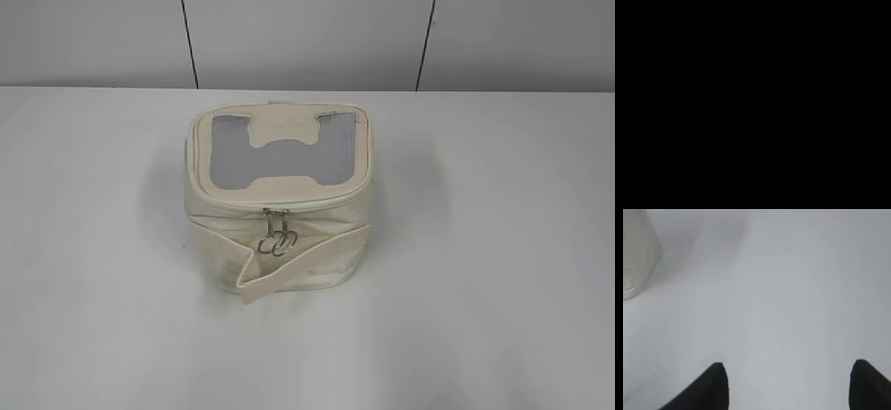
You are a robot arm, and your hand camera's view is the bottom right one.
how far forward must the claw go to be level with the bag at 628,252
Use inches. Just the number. 11.5
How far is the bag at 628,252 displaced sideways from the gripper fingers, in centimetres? left by 21.1
